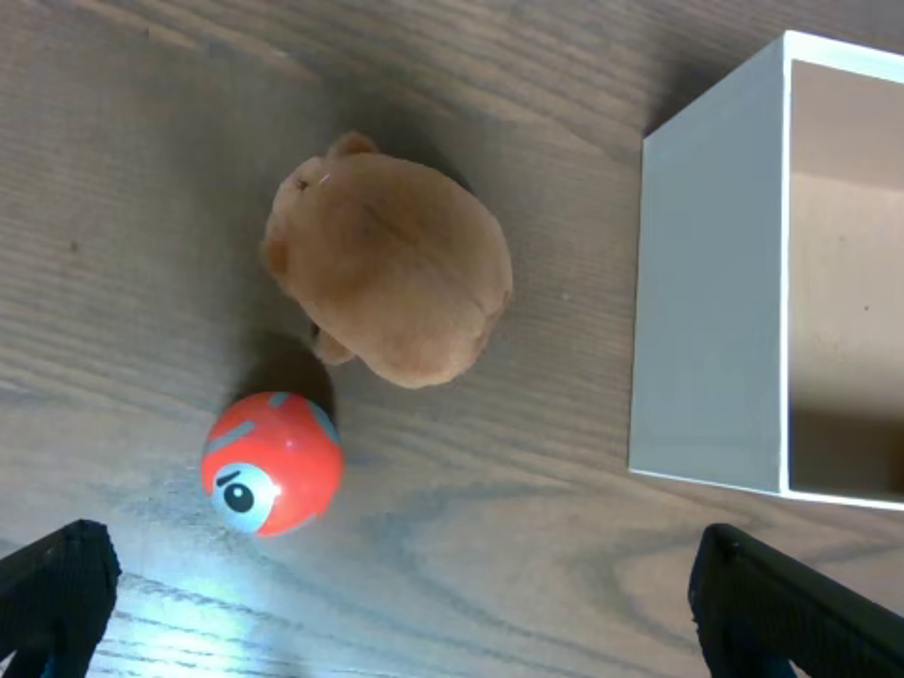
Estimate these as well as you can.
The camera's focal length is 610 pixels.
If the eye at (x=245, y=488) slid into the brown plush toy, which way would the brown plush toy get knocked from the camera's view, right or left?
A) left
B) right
B) right
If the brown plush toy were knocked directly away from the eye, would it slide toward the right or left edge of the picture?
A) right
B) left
A) right
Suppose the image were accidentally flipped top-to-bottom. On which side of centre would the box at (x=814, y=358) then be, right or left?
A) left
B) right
B) right
